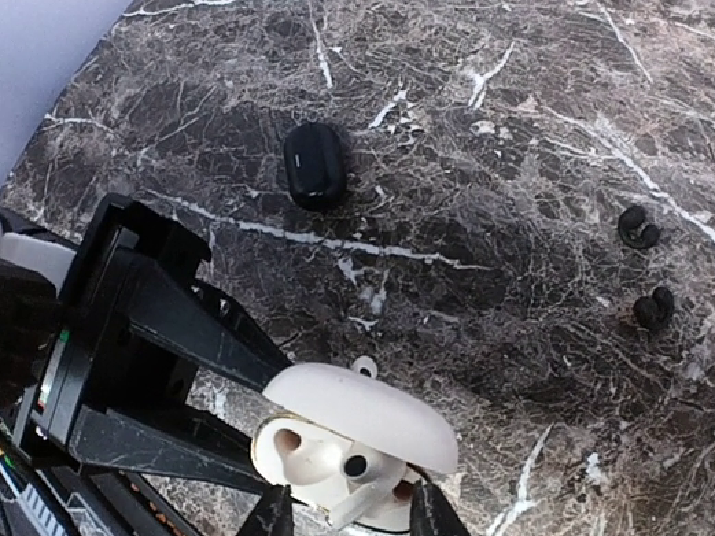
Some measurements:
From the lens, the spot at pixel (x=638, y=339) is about 0.231m away.
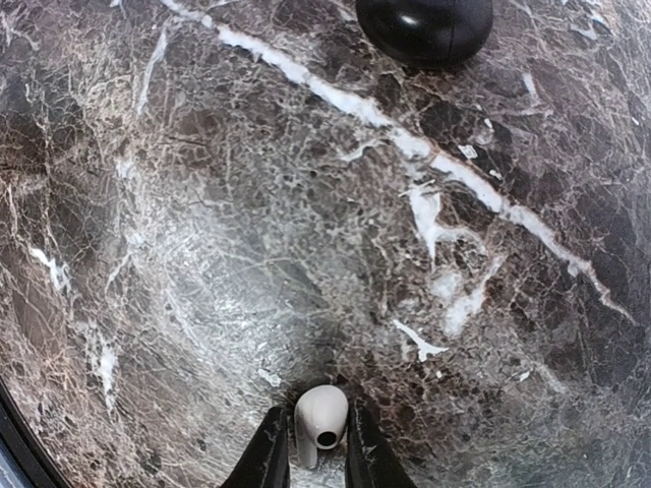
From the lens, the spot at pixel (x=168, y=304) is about 0.104m away.
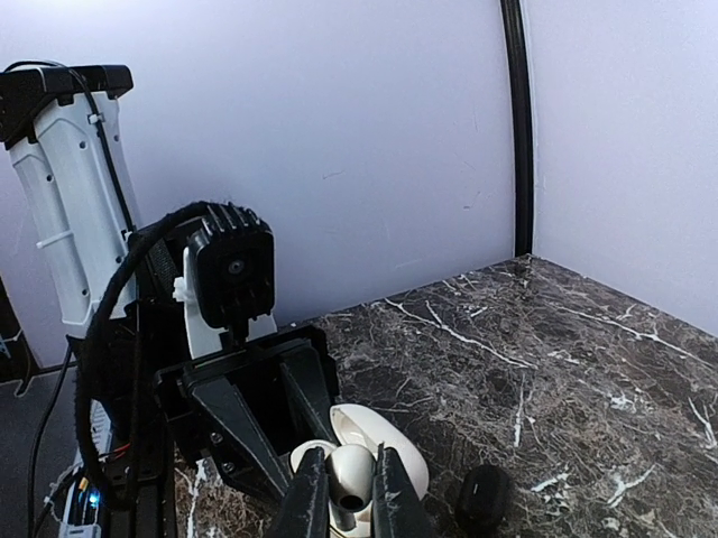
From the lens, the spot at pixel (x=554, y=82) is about 0.602m away.
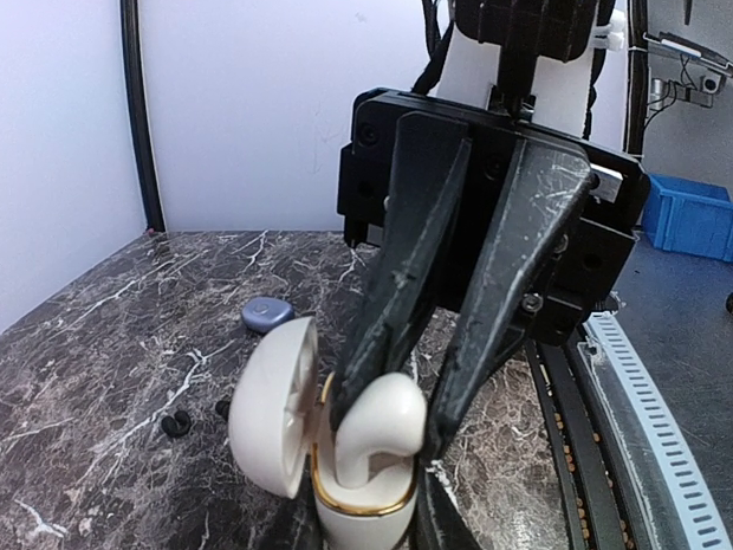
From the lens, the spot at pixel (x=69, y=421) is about 0.296m away.
